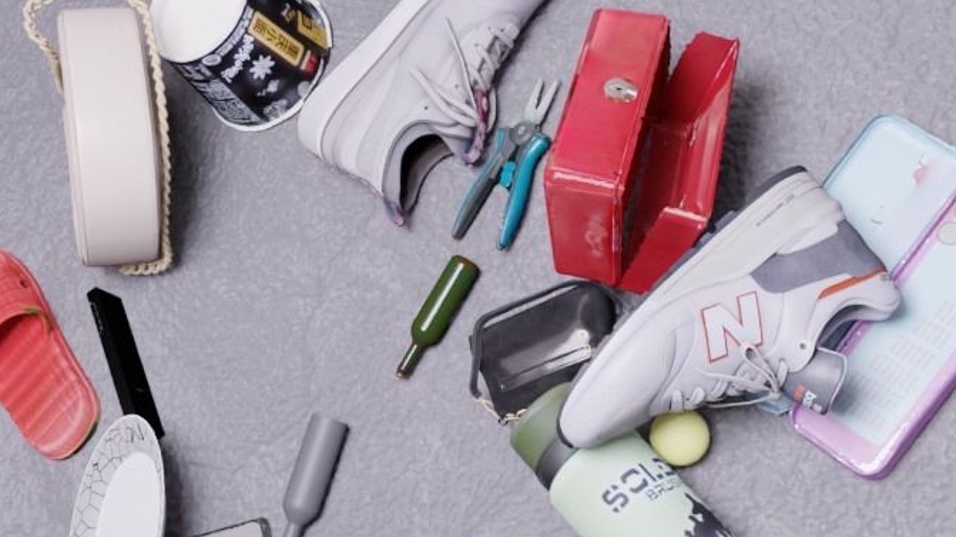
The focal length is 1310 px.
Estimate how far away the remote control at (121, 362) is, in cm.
113.8
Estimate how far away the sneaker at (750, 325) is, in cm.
81.8
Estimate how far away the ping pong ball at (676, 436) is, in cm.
88.5
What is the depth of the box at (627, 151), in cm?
89.1
